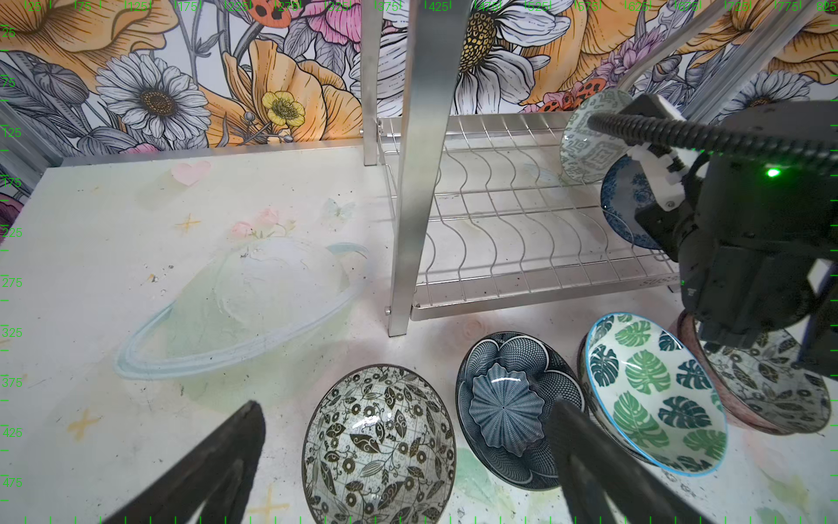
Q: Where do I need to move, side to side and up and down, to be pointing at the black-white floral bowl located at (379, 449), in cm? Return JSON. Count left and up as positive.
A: {"left_cm": 2.4, "up_cm": -18.5}
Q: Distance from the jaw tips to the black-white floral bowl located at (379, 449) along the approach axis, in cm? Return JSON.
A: {"result_cm": 10.5}
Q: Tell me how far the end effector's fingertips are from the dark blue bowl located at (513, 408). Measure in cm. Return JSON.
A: {"result_cm": 24.2}
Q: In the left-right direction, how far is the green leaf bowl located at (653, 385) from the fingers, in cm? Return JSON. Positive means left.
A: {"left_cm": -24.7}
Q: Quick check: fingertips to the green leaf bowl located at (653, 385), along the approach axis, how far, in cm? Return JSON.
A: {"result_cm": 14.2}
